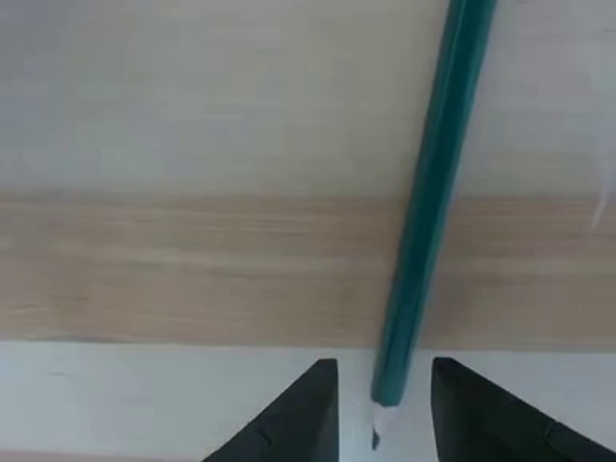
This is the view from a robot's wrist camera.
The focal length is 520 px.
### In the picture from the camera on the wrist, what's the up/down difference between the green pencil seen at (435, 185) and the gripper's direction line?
Nudge it 39 millimeters up.

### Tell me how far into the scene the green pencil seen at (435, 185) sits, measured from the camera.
I'd estimate 97 millimeters.

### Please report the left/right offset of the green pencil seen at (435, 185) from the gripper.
Just about 8 millimeters to the right.

